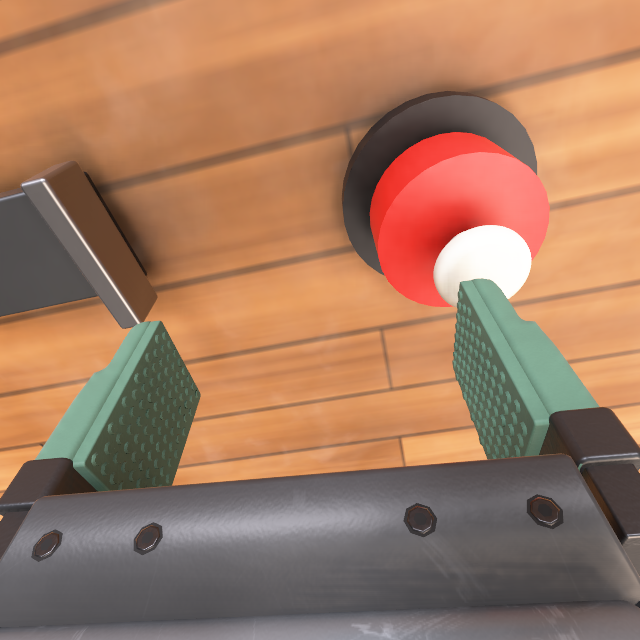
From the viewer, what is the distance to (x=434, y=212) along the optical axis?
140 millimetres

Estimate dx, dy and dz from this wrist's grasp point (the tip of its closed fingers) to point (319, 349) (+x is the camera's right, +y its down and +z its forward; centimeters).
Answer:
(0.2, 1.1, 12.3)

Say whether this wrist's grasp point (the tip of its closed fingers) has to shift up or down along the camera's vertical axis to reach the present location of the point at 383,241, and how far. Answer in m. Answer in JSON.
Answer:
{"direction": "up", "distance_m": 0.040}

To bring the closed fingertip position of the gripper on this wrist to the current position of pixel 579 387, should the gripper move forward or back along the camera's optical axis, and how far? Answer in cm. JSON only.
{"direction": "back", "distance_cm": 5.3}

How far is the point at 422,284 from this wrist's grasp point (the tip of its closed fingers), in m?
0.059

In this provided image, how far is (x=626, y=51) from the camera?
0.154 meters

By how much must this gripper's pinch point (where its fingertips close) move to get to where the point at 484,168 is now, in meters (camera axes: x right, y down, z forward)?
(0.059, -0.061, 0.001)

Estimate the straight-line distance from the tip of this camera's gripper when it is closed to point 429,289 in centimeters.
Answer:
6.2

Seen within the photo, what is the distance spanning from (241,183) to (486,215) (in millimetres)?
114

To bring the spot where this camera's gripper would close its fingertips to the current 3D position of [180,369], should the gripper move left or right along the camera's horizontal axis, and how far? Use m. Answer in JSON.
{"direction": "left", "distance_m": 0.047}

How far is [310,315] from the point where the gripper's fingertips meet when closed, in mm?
106

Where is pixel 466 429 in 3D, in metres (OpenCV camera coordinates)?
(0.119, 0.089, 0.310)

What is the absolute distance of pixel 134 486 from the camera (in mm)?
100

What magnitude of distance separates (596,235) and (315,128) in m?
0.160

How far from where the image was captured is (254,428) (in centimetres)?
30.8

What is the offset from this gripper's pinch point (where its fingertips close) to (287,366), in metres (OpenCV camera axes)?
(-0.021, 0.024, 0.133)

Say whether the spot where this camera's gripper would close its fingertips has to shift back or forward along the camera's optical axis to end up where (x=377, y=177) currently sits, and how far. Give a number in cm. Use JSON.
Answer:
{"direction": "forward", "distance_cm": 4.2}

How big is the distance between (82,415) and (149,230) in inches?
5.21

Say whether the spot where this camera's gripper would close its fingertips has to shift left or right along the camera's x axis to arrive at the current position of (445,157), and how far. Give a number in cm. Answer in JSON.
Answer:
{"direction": "right", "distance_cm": 4.6}

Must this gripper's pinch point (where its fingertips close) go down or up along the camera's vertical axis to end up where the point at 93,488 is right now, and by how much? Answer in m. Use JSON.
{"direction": "down", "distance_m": 0.031}
